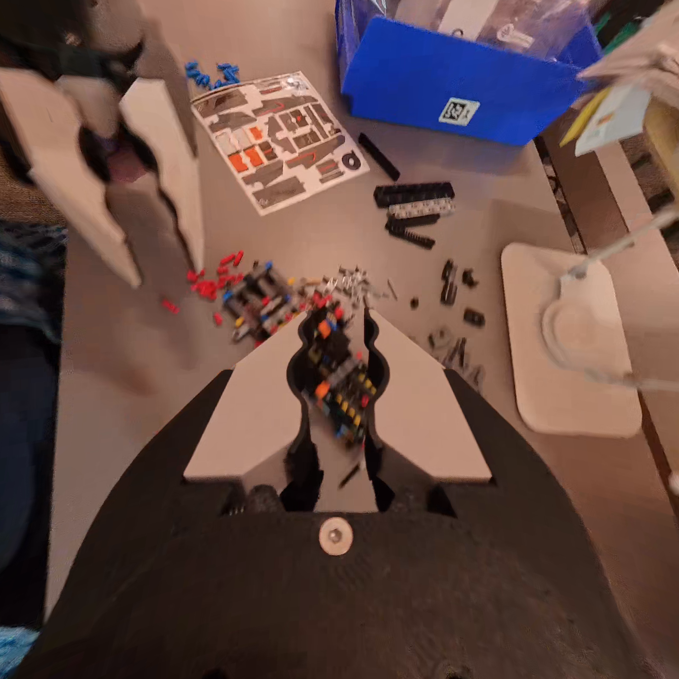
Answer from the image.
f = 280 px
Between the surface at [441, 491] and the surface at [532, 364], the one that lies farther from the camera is the surface at [532, 364].
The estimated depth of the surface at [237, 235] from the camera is 29 centimetres.
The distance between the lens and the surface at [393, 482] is 7 centimetres.
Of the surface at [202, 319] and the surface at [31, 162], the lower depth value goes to the surface at [31, 162].
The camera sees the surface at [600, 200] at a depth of 42 centimetres.
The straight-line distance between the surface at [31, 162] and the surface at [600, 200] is 62 centimetres.
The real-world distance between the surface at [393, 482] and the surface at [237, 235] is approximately 29 centimetres.
